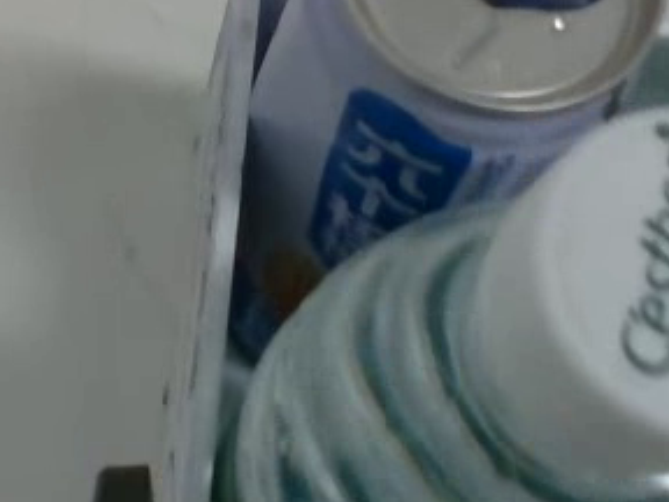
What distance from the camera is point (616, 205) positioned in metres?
0.125

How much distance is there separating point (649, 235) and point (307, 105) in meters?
0.098

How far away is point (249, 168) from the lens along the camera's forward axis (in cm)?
24.9

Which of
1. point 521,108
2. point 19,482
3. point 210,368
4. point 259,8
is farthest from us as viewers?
point 19,482

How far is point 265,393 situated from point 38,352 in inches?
5.42

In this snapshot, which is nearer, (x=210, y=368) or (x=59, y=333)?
(x=210, y=368)

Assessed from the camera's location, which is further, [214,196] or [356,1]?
[214,196]

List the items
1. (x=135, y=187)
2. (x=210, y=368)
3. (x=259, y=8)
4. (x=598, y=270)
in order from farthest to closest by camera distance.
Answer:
(x=135, y=187) > (x=259, y=8) > (x=210, y=368) > (x=598, y=270)

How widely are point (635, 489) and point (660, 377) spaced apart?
0.102ft

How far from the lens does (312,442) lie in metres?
0.166

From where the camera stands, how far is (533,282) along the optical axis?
12.3 centimetres

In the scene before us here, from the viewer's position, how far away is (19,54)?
0.336 metres

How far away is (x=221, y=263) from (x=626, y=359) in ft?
0.395

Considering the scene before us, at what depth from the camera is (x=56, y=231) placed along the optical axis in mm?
320

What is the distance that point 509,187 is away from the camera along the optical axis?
207mm

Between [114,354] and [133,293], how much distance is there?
0.015 m

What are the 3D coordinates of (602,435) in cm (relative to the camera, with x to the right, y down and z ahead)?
(2.4, 1.7, 12.6)

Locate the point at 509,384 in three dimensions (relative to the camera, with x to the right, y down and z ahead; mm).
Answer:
(16, 12, 131)

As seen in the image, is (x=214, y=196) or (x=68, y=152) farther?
(x=68, y=152)

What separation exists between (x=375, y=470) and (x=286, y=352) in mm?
26

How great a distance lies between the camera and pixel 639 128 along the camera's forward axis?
129 millimetres

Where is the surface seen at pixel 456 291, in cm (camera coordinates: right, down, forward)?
(1.3, 0.4, 14.6)

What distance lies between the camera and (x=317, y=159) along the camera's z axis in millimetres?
222
